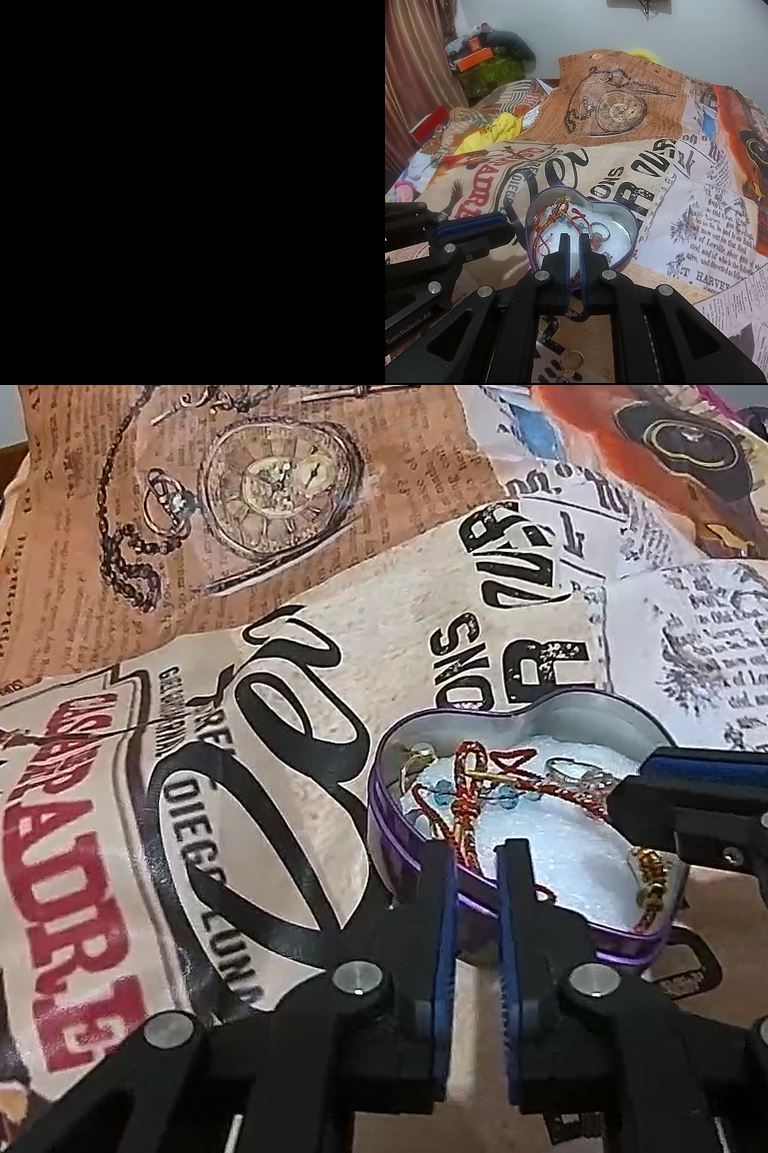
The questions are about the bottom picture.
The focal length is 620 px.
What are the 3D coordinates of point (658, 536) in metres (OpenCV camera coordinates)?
(0.180, -0.153, 0.358)

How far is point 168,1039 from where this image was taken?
72 mm

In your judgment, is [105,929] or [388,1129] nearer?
[388,1129]

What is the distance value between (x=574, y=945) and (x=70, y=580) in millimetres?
454

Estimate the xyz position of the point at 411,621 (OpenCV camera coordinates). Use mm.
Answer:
(12, -67, 272)

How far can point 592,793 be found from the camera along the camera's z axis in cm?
18.2

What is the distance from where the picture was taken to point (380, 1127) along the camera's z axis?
148 millimetres

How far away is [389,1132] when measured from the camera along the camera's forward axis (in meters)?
0.147

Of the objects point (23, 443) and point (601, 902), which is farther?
point (23, 443)

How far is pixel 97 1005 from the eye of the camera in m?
0.171

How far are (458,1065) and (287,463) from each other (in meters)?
0.438

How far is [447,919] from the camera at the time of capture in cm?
9.8

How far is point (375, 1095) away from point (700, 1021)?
4.4 cm

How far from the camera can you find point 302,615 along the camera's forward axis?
0.927ft

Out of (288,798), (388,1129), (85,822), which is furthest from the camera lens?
(288,798)

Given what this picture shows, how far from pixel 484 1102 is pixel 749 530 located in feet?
1.846

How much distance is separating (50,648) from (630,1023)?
17.38 inches

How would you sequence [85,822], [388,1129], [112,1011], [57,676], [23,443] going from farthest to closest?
[23,443], [57,676], [85,822], [112,1011], [388,1129]

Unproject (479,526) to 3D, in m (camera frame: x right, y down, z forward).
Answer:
(0.052, -0.138, 0.327)

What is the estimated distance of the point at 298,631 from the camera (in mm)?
274

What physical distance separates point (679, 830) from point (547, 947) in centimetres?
5.2

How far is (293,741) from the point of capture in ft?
0.790

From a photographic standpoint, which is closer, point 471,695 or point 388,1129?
point 388,1129
